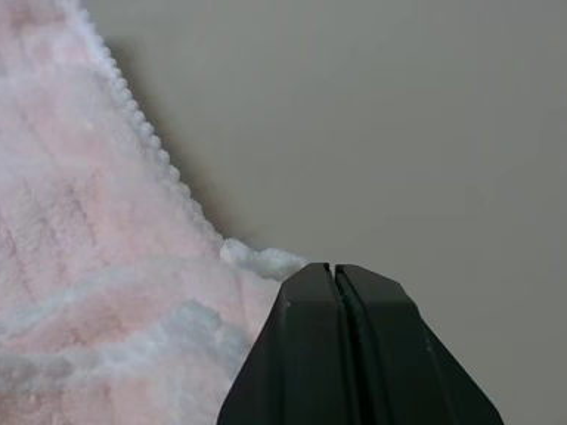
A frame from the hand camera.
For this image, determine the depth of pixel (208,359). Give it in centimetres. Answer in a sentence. From the viewpoint of this photo, pixel (208,359) is 11.8 cm away.
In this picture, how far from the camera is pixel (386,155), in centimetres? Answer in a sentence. From the lens, pixel (386,155) is about 21.9 cm away.
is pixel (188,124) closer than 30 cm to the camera Yes
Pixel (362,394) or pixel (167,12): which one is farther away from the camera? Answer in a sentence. Ranking pixel (362,394) and pixel (167,12) by depth, the farther comes out as pixel (167,12).
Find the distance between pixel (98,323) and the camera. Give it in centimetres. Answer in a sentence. From the lens, pixel (98,323) is about 14.3 cm away.
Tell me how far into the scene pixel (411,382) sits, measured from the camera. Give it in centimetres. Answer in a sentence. The distance from the camera to pixel (411,382) is 6.5 cm.
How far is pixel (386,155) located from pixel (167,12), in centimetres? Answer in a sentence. The estimated distance from pixel (167,12) to pixel (386,155) is 15.5 cm.
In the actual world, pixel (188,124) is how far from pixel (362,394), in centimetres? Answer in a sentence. Pixel (362,394) lies at a distance from pixel (188,124) of about 18.4 cm.
